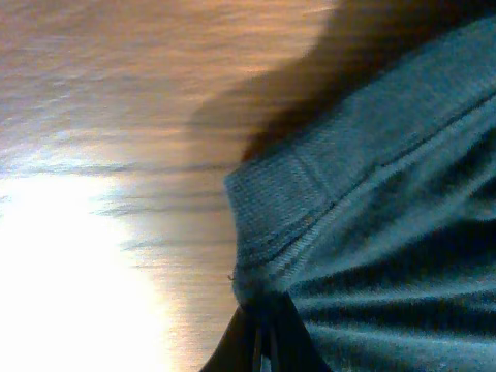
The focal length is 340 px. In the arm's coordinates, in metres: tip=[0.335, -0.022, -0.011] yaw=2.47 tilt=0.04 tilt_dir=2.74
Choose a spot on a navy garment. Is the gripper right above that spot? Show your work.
Navy garment: pixel (416, 212)
Spot straight below the gripper: (266, 302)
Error right in the picture ≈ 0.038 m
Error up in the picture ≈ 0.029 m
Picture right, in the arm's axes = (cos(yaw), sin(yaw)) = (cos(2.47), sin(2.47)) = (-0.783, 0.622)
Picture up, in the arm's axes = (-sin(yaw), cos(yaw)) = (-0.622, -0.783)
Move = error right × picture right + error up × picture up = 0.038 × (-0.783, 0.622) + 0.029 × (-0.622, -0.783) = (-0.048, 0.001) m
New position = tip + move = (0.335, -0.022) + (-0.048, 0.001) = (0.287, -0.021) m
Length of the move = √((-0.048)² + 0.001²) = 0.048 m
Lined up (within 0.02 m)? 0.048 ≥ 0.02, so no
